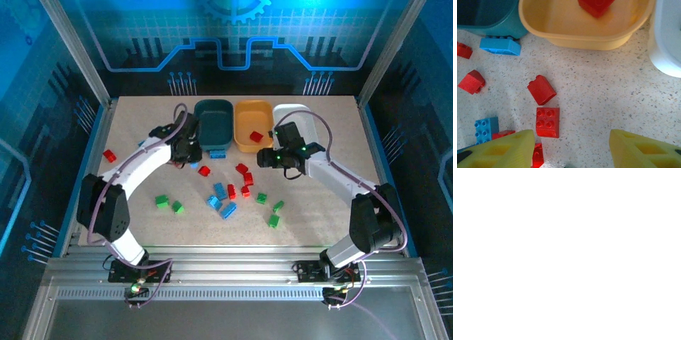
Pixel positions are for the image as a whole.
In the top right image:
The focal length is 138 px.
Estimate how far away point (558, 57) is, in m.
0.231
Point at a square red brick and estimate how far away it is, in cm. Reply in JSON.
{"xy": [548, 122], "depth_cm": 19.8}
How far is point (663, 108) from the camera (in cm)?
18.2
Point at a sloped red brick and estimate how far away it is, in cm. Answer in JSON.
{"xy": [541, 89], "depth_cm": 21.6}
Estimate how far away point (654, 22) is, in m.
0.133
